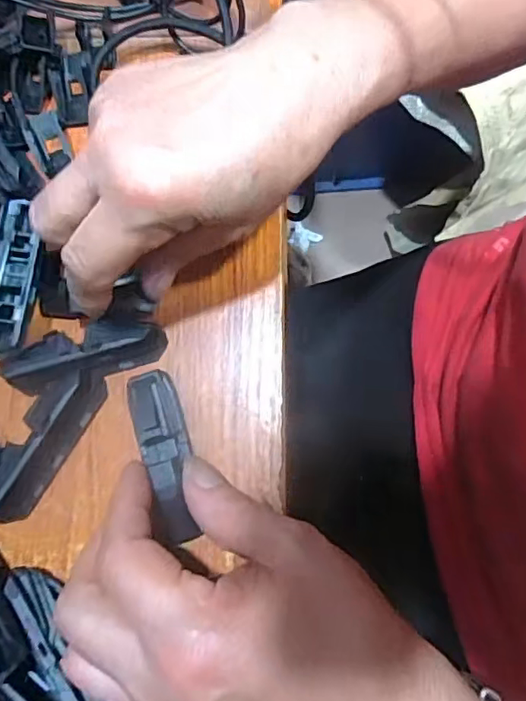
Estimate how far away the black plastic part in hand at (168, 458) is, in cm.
24.7
